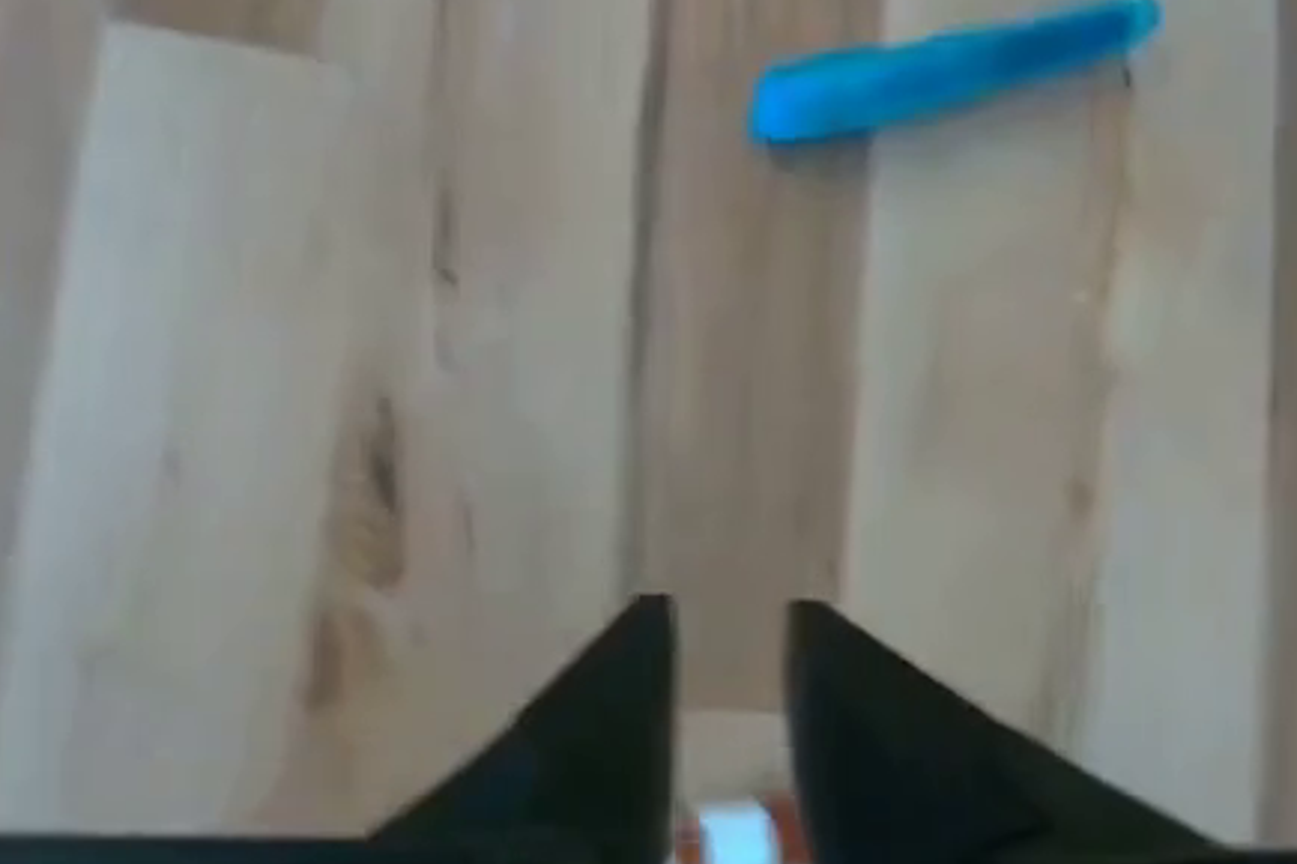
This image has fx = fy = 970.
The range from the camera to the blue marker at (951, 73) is 6.8 in.
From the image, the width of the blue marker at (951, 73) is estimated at 0.6 in.
